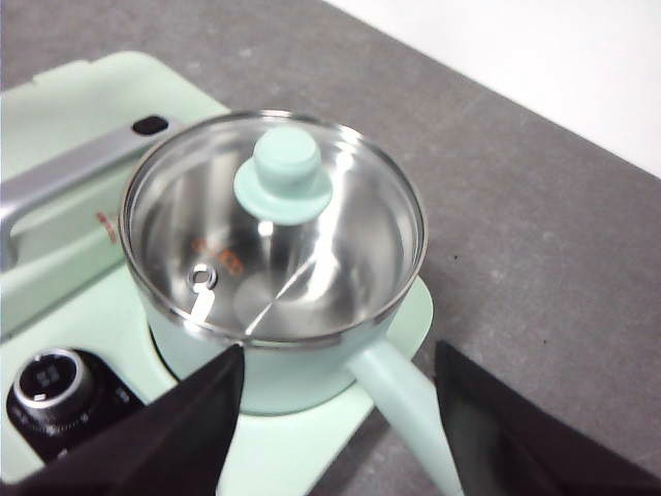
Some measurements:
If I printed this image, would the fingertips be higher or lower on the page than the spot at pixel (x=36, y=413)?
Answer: Higher.
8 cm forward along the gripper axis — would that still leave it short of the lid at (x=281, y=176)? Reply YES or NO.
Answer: YES.
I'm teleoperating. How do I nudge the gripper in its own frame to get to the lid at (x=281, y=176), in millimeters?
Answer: Left: 27 mm, up: 26 mm and forward: 104 mm.
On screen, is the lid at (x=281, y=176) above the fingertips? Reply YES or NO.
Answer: YES.
